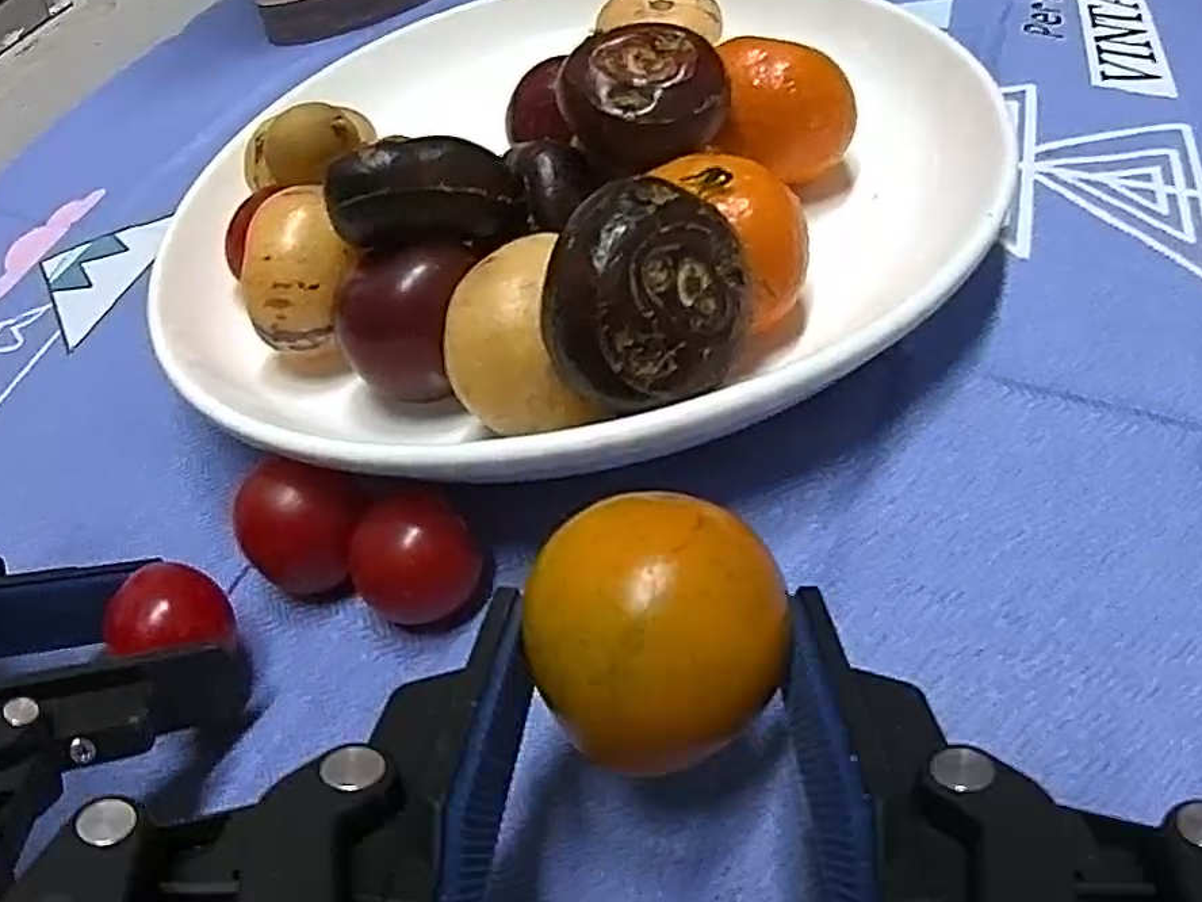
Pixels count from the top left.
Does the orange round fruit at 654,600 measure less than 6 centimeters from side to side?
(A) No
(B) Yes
B
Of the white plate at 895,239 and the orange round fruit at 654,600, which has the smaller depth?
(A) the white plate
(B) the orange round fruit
B
